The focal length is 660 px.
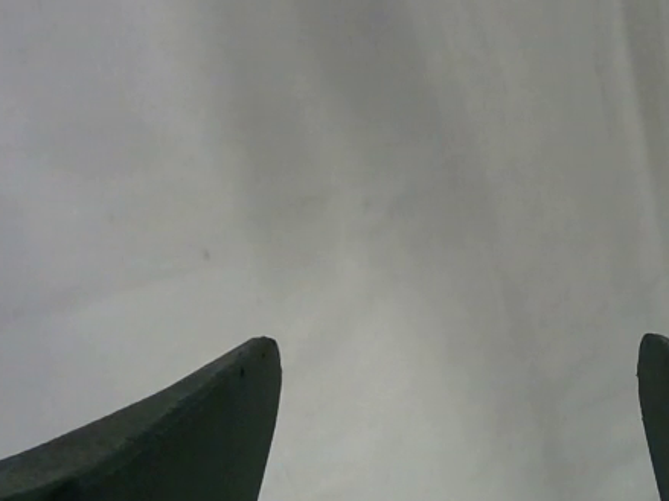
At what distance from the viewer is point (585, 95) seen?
7.44 inches

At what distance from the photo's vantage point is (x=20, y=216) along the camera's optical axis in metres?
0.225

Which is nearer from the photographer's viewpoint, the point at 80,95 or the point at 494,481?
the point at 80,95

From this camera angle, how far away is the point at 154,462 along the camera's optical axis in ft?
0.308

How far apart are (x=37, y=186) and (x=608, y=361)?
19.4 centimetres

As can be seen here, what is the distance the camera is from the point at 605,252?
0.205 m

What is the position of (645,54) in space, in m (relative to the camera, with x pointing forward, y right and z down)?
(0.183, 0.092, -0.059)

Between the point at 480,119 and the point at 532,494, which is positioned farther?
the point at 532,494

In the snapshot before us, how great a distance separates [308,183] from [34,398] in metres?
0.125

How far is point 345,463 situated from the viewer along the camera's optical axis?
0.810ft

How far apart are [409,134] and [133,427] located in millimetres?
128

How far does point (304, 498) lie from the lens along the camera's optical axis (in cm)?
25.5

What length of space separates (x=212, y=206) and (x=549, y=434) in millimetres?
143

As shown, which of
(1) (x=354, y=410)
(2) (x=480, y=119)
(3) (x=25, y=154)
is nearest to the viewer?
(2) (x=480, y=119)

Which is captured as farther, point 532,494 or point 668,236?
point 532,494

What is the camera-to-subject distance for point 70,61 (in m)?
0.205

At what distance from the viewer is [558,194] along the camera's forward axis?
0.658 ft

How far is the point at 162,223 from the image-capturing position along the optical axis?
0.722 feet

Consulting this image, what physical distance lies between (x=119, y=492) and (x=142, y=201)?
14.3 cm

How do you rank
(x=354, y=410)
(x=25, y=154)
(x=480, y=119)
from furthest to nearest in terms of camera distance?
(x=354, y=410)
(x=25, y=154)
(x=480, y=119)

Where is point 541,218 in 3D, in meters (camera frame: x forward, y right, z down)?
(0.204, 0.067, -0.010)

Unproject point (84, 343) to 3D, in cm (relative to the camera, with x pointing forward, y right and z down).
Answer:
(23.9, -8.1, 3.1)

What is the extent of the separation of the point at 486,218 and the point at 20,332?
158 millimetres
